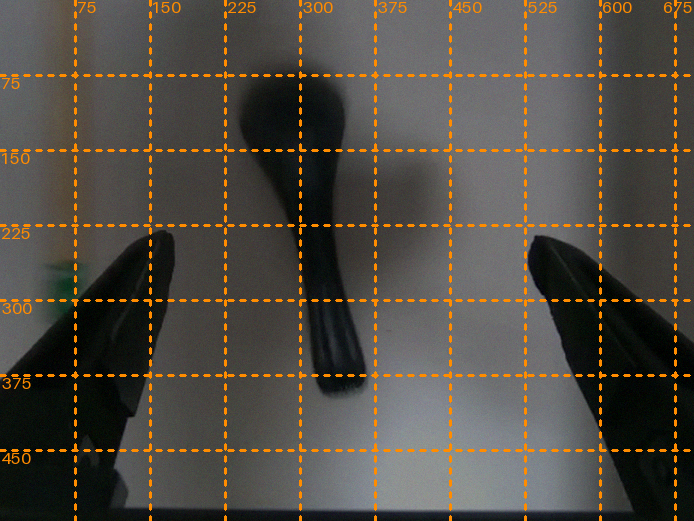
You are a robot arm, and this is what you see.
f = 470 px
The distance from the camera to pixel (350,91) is 225 millimetres.
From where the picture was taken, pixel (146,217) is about 218 millimetres away.
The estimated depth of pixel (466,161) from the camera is 229 millimetres.
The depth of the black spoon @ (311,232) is 215 millimetres.
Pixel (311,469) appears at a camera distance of 224 millimetres.
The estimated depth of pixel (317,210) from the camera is 215 millimetres.
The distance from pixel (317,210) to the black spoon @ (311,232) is 10 millimetres.
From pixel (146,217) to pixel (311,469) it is 142 millimetres.
